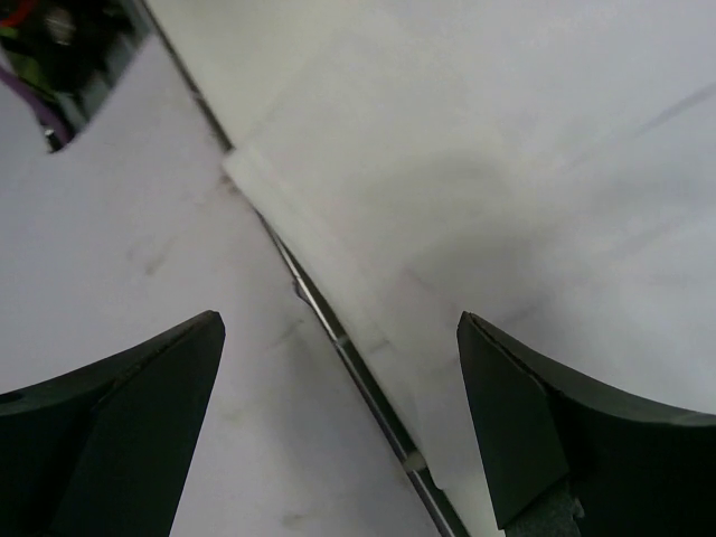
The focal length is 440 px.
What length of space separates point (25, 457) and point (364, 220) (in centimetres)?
14.9

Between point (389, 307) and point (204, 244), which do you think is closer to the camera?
point (389, 307)

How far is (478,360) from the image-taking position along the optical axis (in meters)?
0.13

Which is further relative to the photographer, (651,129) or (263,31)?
(263,31)

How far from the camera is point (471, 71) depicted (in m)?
0.17

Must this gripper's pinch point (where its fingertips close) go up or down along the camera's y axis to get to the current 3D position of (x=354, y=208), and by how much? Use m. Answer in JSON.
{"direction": "up", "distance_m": 0.046}

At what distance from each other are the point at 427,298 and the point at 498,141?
0.07 meters

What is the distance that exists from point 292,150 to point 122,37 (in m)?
0.13

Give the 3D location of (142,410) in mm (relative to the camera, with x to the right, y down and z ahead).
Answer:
(-47, 29, 95)

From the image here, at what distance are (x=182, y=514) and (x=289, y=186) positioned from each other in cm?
21.9

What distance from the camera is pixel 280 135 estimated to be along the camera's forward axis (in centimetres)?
20.6

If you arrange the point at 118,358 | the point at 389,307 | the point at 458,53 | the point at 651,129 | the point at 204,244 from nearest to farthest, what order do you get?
the point at 118,358, the point at 651,129, the point at 458,53, the point at 389,307, the point at 204,244

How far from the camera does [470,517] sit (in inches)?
7.50

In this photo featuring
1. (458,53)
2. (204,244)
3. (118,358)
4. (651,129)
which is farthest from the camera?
(204,244)

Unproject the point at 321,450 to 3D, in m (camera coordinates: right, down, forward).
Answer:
(-0.018, 0.088, 0.219)

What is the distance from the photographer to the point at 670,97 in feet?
0.46

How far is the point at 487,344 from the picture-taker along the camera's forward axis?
0.394ft

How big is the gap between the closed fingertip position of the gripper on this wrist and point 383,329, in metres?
0.05

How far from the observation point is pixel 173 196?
239mm

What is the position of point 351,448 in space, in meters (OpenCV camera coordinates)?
(-0.003, 0.083, 0.210)

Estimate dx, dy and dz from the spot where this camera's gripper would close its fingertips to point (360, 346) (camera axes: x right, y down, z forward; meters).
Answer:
(0.007, 0.016, 0.053)

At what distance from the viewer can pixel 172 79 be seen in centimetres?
22.8

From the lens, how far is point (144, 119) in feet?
0.79

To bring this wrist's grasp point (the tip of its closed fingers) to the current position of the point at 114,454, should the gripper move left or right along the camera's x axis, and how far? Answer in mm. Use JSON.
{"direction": "left", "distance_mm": 41}

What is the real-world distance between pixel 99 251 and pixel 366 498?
0.715 ft

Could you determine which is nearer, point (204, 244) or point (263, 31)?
point (263, 31)

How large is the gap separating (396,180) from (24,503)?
0.15 meters
